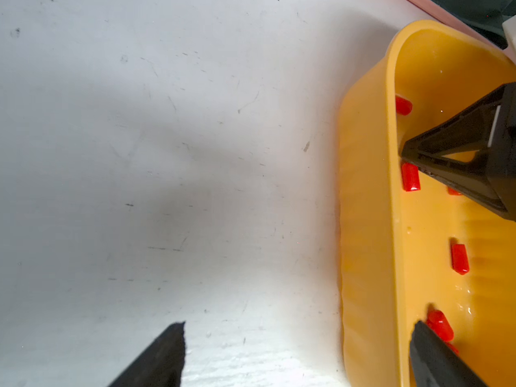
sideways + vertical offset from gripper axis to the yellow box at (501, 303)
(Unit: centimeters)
Right by 16.7 centimeters; down by 9.8 centimeters.
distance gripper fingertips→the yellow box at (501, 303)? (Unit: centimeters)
21.5 centimeters.
